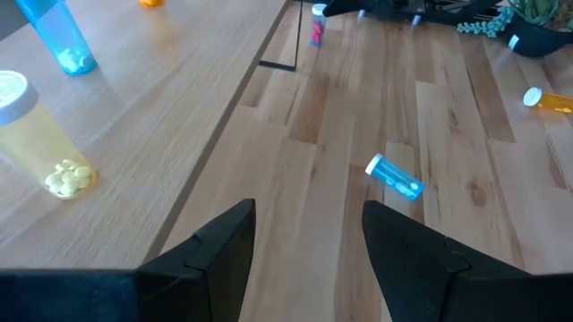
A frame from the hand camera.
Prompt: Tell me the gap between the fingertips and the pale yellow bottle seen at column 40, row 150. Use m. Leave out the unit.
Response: 0.123

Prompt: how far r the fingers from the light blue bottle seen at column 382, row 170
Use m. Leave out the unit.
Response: 0.243

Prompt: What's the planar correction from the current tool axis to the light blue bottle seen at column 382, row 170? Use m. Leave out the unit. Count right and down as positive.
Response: [0.097, 0.065]

